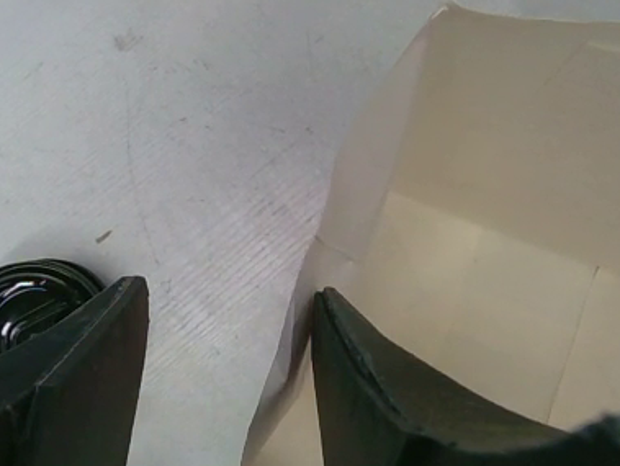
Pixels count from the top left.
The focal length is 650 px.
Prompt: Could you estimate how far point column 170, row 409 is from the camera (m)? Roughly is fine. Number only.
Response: 0.39

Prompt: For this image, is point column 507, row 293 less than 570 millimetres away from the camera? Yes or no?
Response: Yes.

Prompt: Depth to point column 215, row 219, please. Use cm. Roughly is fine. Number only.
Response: 40

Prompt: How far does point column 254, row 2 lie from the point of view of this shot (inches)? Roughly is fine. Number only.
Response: 16

